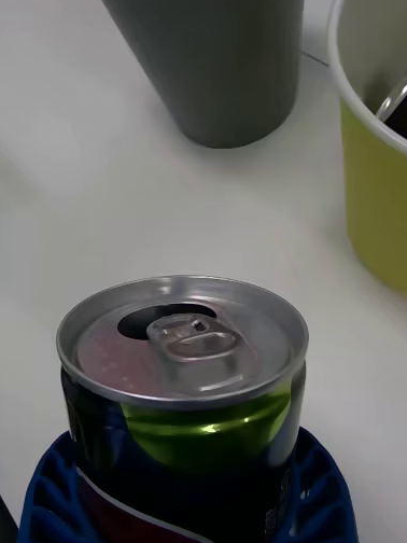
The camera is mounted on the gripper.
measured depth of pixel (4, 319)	492 mm
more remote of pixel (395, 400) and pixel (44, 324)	pixel (44, 324)
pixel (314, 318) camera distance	408 mm
